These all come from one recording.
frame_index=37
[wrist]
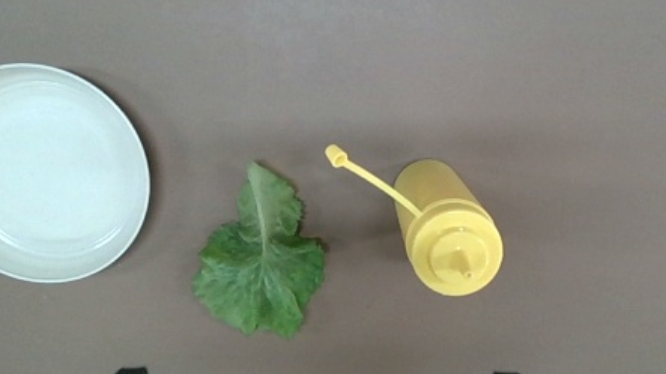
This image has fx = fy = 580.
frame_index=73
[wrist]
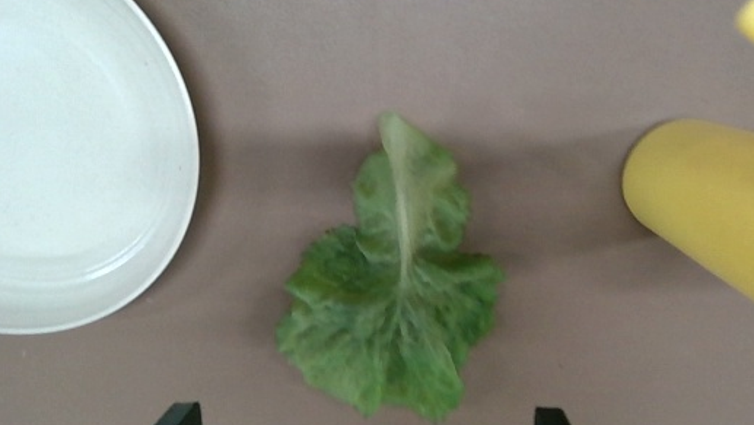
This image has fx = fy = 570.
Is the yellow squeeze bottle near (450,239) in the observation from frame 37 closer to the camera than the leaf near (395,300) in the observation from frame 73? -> Nope.
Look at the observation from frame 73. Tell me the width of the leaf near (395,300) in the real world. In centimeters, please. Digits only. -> 11.0
